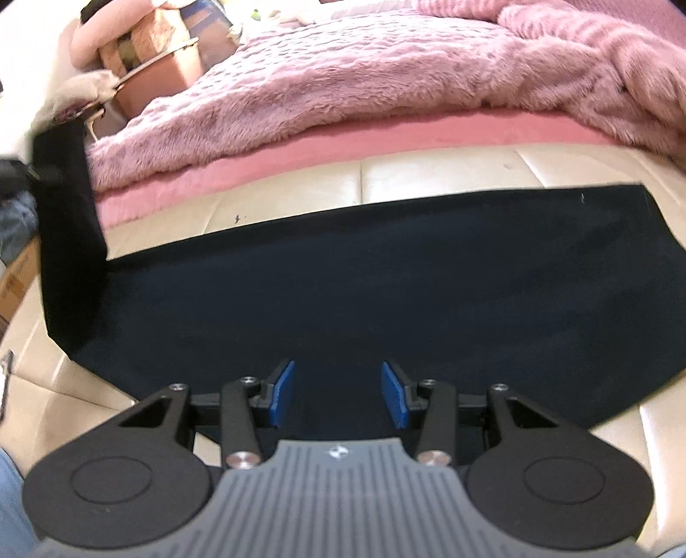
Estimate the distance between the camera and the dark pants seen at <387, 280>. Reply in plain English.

The dark pants seen at <387, 280> lie at roughly 242 mm from the camera.

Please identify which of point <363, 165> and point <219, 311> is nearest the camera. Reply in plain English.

Measured from the camera, the closer of point <363, 165> and point <219, 311> is point <219, 311>.

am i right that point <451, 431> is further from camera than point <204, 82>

No

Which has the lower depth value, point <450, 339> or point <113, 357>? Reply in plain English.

Of point <450, 339> and point <113, 357>, the camera is closer to point <450, 339>.

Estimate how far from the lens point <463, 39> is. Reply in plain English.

Seen from the camera, point <463, 39> lies at a depth of 607 mm.

